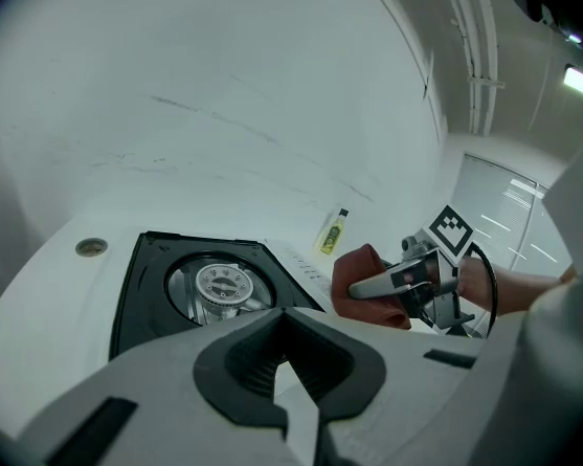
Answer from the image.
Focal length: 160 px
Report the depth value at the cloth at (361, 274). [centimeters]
21.3 cm
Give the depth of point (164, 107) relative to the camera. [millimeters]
226 mm
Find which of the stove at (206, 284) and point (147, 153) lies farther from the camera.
point (147, 153)
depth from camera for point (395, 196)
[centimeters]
101.3 cm
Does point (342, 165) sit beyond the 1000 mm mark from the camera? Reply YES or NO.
NO
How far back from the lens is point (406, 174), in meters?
1.004 m
